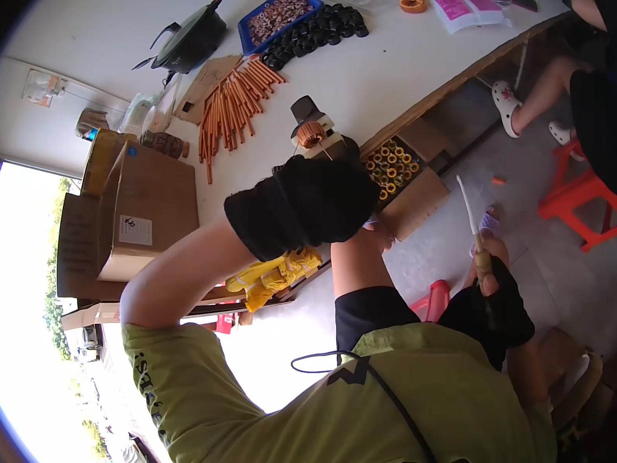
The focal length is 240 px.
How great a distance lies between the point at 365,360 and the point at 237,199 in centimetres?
21.8

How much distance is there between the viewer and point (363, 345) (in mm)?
402

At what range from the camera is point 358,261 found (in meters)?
0.525

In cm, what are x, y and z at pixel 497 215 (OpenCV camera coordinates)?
(76.2, -6.3, 73.5)

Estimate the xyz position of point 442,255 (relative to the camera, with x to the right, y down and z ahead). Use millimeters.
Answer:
(543, 99, 850)

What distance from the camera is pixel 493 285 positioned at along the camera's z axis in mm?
217

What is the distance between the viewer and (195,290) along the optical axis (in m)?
0.213

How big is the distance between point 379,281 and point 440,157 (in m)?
0.636

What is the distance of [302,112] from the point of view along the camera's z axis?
0.966 ft

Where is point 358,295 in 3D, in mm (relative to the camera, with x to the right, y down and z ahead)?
(106, 139, 492)

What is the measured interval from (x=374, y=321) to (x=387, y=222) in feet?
1.665

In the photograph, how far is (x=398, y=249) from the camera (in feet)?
3.129

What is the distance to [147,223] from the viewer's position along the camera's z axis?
37.3 cm

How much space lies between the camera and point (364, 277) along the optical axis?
511mm

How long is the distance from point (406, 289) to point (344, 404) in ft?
2.784

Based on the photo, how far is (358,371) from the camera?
0.220m
